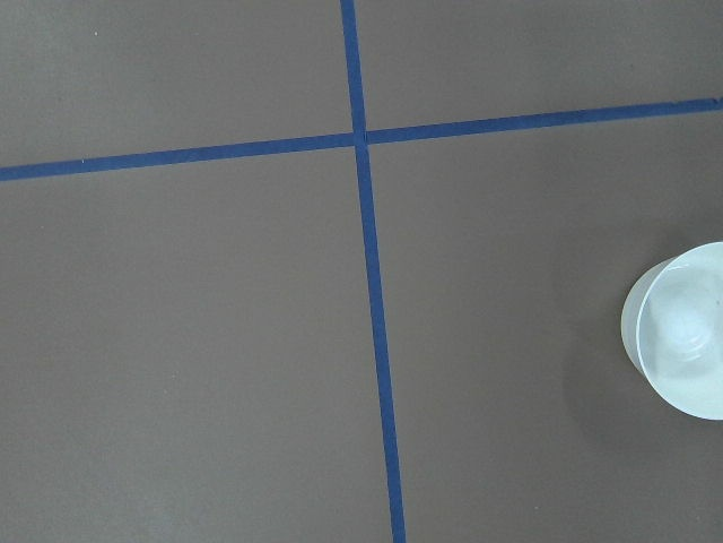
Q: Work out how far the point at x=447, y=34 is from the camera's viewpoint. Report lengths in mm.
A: about 383 mm
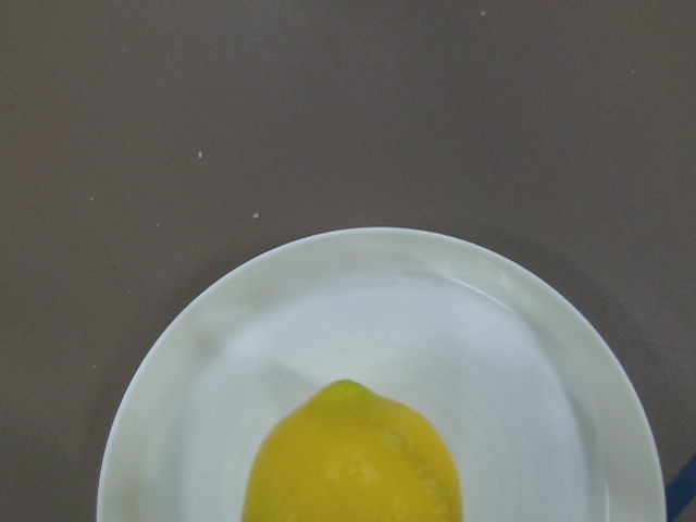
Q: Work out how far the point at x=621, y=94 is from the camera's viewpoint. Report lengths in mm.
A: about 202 mm
